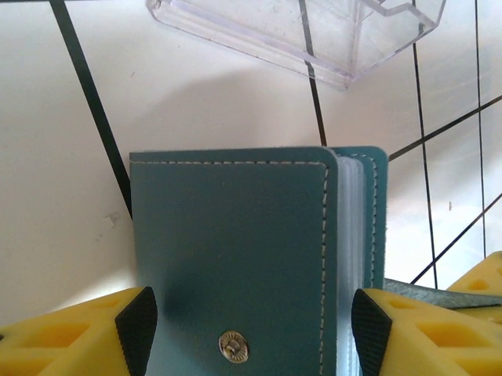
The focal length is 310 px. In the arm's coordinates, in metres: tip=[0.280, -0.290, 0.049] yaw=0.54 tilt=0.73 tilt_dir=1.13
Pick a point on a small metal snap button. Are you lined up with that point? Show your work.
Small metal snap button: pixel (233, 346)
Spot straight below the gripper: (254, 302)
Error right in the image ≈ -0.011 m
Error up in the image ≈ -0.009 m
Image right, in the arm's axes = (cos(yaw), sin(yaw)) = (cos(0.54), sin(0.54)) = (0.858, 0.514)
Image up, in the arm's axes = (-sin(yaw), cos(yaw)) = (-0.514, 0.858)
Move = error right × image right + error up × image up = -0.011 × (0.858, 0.514) + (-0.009) × (-0.514, 0.858) = (-0.005, -0.013) m
Target = tip + move = (0.280, -0.290) + (-0.005, -0.013) = (0.275, -0.303) m
Distance to move = √((-0.005)² + (-0.013)²) = 0.014 m
Lined up (within 0.02 m)? 0.014 < 0.02, so yes
